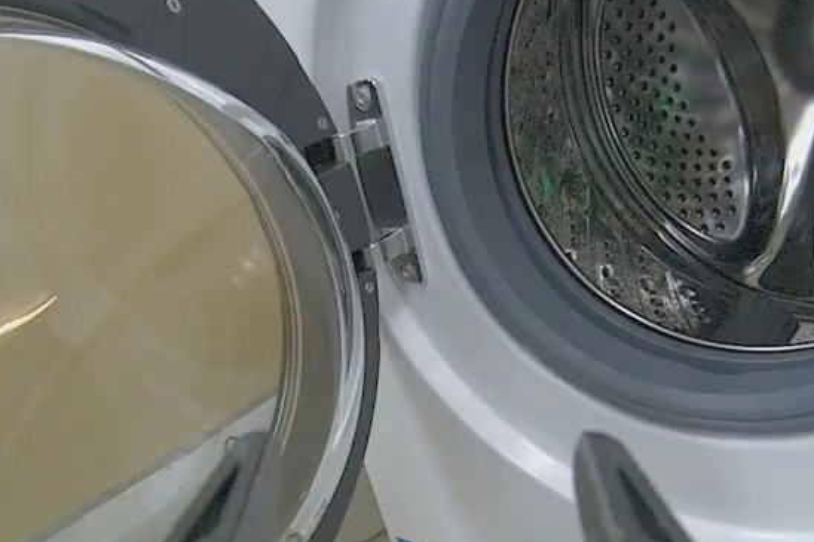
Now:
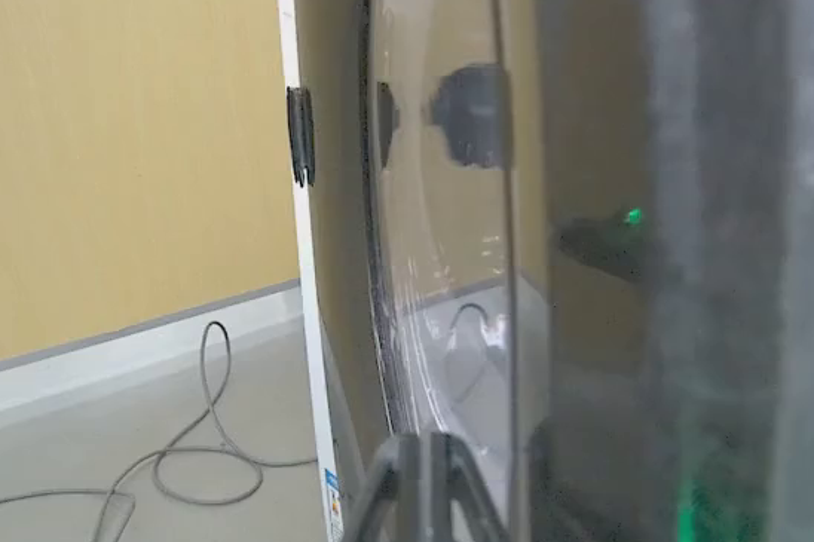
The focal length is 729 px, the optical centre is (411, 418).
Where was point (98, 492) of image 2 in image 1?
out of view
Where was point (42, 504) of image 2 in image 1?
out of view
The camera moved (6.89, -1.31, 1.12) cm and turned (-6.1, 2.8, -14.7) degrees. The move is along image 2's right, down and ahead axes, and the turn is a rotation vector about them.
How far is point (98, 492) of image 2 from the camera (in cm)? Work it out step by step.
In image 1: out of view, so can't triangulate
Depth ≈ 88.7 cm
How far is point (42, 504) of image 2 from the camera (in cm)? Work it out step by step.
In image 1: out of view, so can't triangulate
Depth ≈ 86.8 cm
